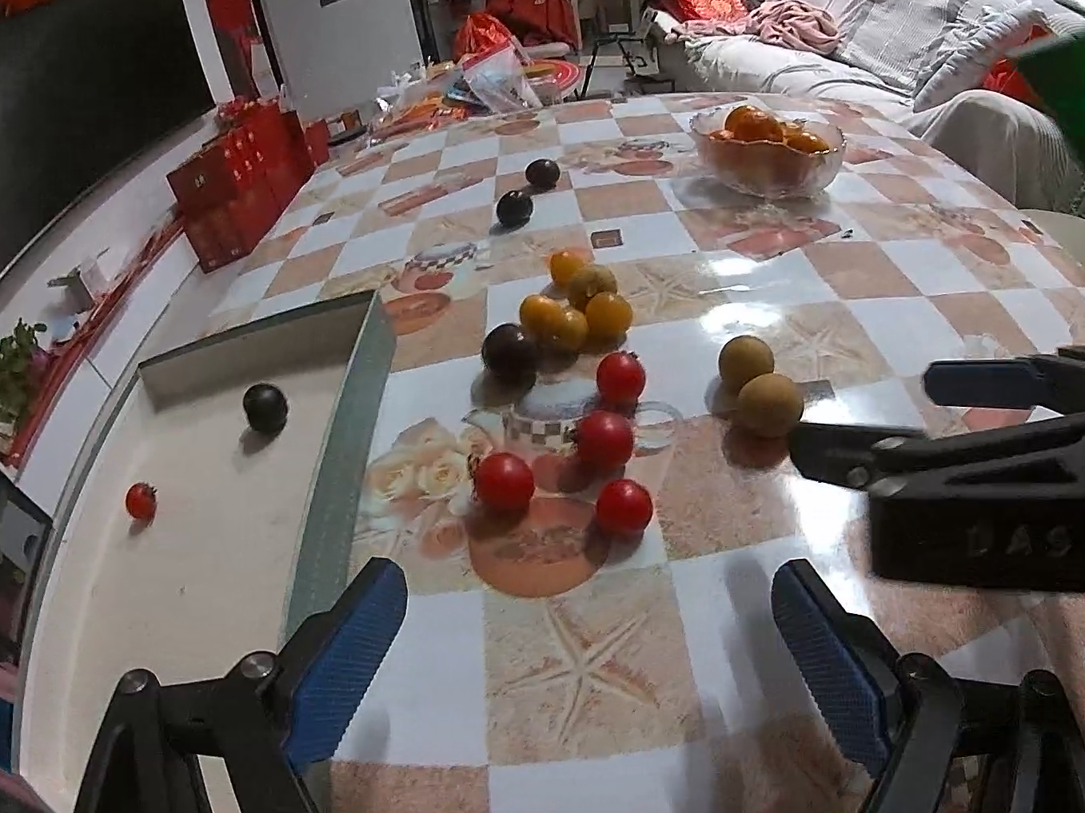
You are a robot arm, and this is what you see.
In a left-right flipped copy of this picture, which side would the tomato near (x=624, y=509) be on relative to the dark fruit near (x=265, y=404), left or right?
Left.

If a spotlight sweeping sideways lit the dark fruit near (x=265, y=404) first and then the tomato near (x=624, y=509), which way was it moving, right or left?
Right.

